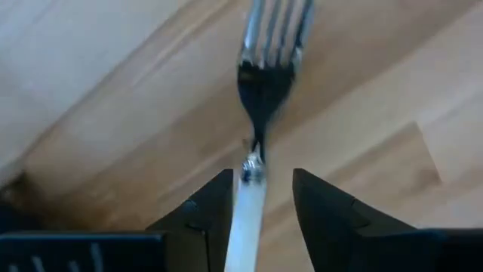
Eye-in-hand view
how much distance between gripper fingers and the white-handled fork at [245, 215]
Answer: ~23 mm.
